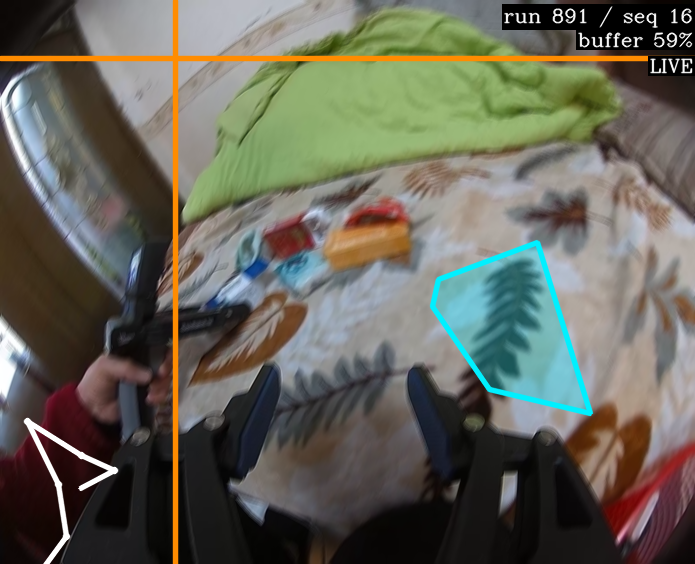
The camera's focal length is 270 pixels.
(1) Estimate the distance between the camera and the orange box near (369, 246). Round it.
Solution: 0.30 metres
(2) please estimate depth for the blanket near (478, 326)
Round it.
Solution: 0.19 metres
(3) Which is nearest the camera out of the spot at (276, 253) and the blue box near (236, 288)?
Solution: the blue box near (236, 288)
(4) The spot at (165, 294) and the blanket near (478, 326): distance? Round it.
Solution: 0.60 metres
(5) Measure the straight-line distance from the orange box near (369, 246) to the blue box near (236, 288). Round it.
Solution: 0.17 metres
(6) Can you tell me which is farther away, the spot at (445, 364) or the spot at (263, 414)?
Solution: the spot at (445, 364)
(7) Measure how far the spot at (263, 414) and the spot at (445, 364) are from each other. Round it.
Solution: 0.14 metres
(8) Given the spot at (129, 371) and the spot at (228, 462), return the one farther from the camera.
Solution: the spot at (129, 371)
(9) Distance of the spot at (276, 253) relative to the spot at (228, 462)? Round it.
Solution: 0.35 metres
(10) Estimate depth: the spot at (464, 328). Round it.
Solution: 0.20 metres
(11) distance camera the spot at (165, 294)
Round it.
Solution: 0.51 metres
